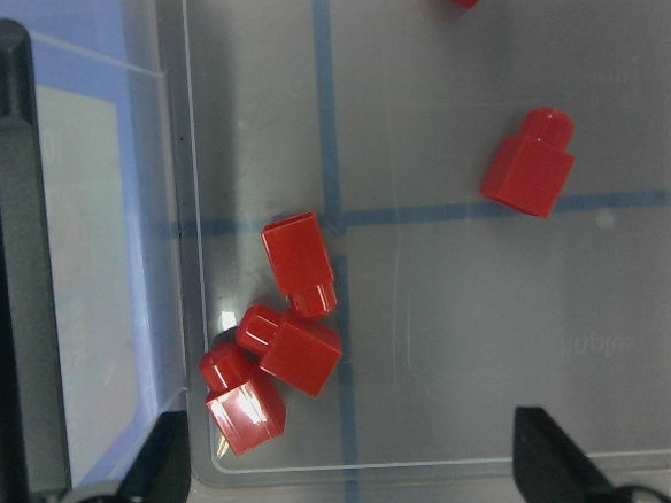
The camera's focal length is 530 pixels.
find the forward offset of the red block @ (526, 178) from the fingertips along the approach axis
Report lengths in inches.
About 5.8 inches.

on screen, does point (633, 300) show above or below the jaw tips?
Point (633, 300) appears above the jaw tips in the camera image.

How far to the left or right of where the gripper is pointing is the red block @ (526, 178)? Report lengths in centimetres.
Probably 11.2 centimetres right.

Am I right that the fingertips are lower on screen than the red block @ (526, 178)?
Yes.

